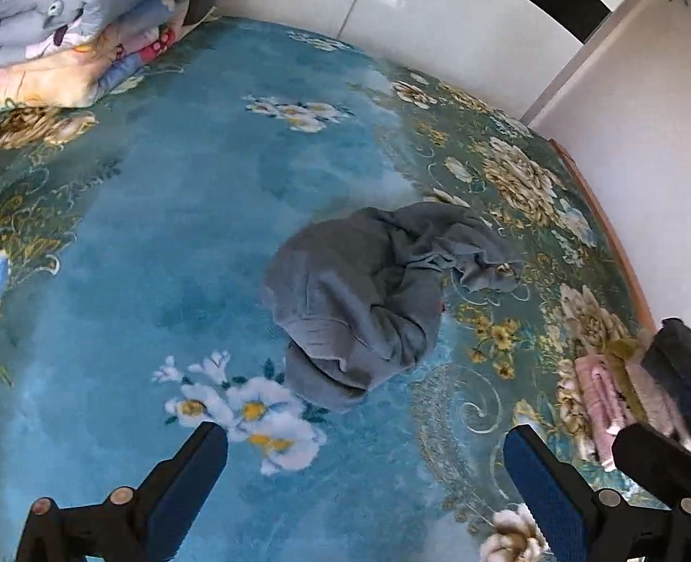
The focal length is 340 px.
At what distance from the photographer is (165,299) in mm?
356

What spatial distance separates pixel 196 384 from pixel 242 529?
15.9 centimetres

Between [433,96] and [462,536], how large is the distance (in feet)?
3.69

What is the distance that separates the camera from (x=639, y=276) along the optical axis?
0.96 metres

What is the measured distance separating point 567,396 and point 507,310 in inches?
7.90

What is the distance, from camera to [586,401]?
484 mm

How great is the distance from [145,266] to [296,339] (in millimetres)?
220

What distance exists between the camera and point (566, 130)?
1.43 metres

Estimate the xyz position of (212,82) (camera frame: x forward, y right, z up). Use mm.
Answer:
(619, -299, 456)

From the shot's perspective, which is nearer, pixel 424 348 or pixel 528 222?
pixel 424 348

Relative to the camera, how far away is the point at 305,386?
33.1 centimetres

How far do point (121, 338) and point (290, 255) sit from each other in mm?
219

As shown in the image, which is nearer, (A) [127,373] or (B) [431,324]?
(A) [127,373]

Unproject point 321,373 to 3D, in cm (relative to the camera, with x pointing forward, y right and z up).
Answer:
(33.6, -2.5, -9.5)

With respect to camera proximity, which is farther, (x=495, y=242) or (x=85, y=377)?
(x=495, y=242)

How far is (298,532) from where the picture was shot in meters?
0.27

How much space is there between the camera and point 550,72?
1.18 metres

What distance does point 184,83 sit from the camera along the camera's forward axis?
594mm

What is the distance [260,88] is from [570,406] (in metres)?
0.90

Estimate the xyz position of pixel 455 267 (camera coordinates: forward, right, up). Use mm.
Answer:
(518, 176, 24)

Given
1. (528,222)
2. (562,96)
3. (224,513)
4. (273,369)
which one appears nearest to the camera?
(224,513)

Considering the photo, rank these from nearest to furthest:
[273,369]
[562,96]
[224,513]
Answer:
1. [224,513]
2. [273,369]
3. [562,96]

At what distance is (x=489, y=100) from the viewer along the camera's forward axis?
1.40m
